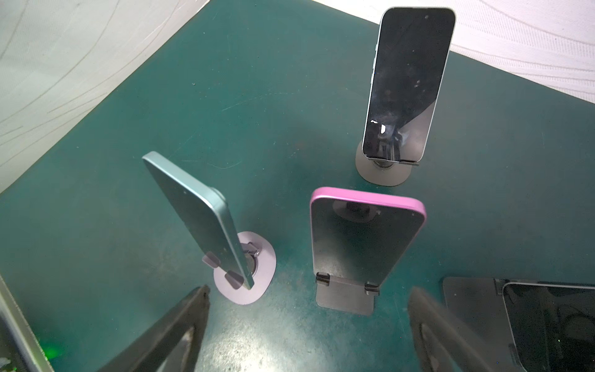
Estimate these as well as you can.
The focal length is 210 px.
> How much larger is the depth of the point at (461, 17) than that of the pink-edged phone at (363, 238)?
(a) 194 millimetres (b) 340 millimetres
(a) 194 millimetres
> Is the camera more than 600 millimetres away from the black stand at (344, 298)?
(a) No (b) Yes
(a) No
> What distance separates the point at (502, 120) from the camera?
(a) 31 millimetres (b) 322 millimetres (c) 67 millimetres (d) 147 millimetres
(b) 322 millimetres
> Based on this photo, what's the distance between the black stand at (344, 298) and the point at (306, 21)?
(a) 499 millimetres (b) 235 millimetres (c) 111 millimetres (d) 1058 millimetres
(a) 499 millimetres
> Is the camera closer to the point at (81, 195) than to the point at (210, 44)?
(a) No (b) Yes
(b) Yes
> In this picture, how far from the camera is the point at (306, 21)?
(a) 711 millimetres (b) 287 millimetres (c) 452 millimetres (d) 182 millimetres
(c) 452 millimetres
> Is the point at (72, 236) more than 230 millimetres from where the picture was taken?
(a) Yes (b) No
(a) Yes
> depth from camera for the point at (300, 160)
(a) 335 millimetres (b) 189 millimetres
(a) 335 millimetres
